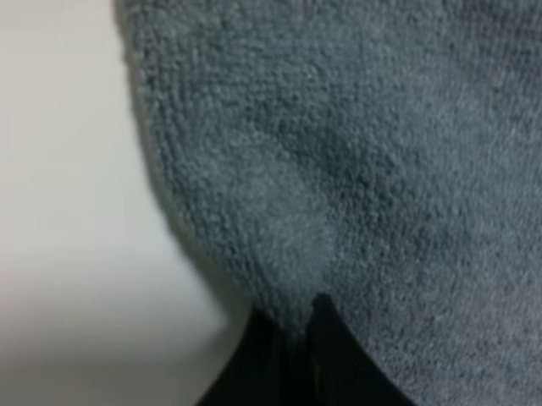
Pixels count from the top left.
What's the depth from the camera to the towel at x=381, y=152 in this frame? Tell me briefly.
Its depth is about 11.3 centimetres.
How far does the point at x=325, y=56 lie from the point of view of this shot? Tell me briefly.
That's 10.7 centimetres.
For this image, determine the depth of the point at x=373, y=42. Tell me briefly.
11.0 centimetres.
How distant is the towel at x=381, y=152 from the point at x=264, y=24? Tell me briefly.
roughly 3.7 centimetres
